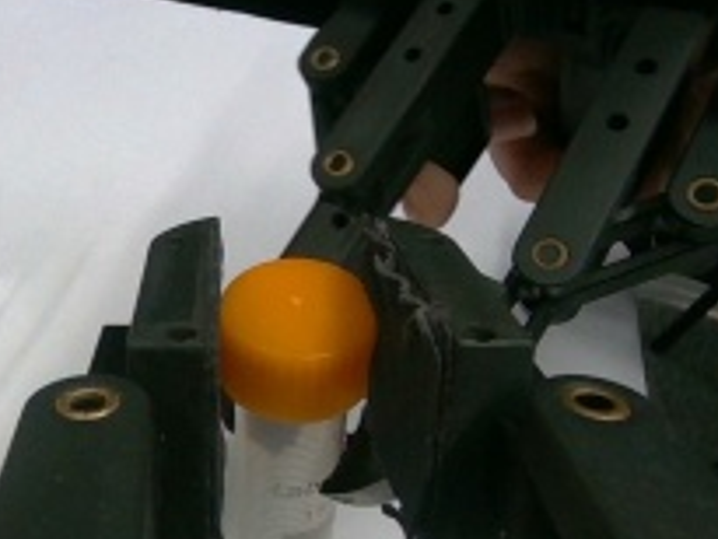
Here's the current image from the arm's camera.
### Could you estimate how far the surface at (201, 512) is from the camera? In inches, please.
approx. 3.1 in

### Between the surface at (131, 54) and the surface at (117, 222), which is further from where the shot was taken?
the surface at (131, 54)

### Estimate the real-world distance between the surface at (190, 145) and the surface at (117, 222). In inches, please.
approx. 2.7 in

